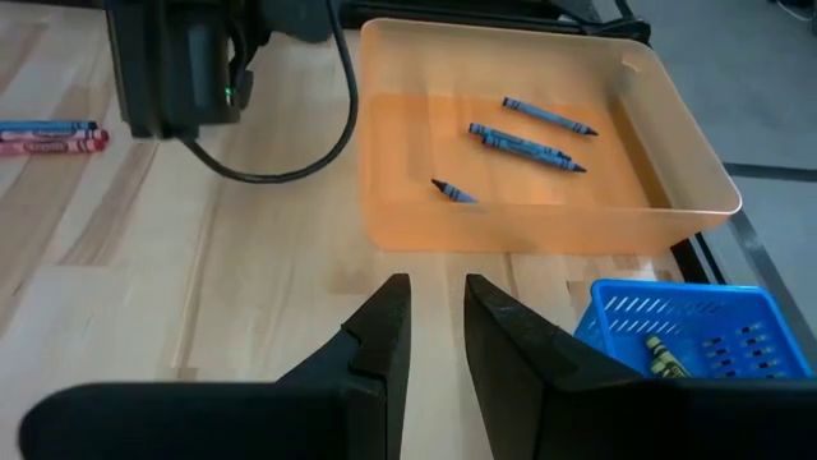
**Question:** Supposing the image were spun a quarter turn twice, would the blue crayon seen at (515,104) lie to the right or left of the pink crayon seen at (44,134)?
**Answer:** left

**Question:** Reading the picture like a line of English text, which of the blue crayon seen at (515,104) or the pink crayon seen at (44,134) would you reach last?
**Answer:** the blue crayon

**Question:** Which half of the photo, right or left, would you crop off to get rid of the part of the orange bin seen at (654,193)?
**Answer:** right

**Question:** Which border of the frame, left or right, lies furthest from the blue basket seen at (719,325)?
**Answer:** left

